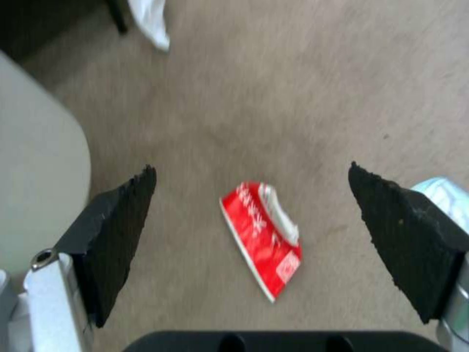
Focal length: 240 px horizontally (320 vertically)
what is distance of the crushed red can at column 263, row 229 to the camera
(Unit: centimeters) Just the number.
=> 42.1
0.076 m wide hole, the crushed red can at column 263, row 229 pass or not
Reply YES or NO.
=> NO.
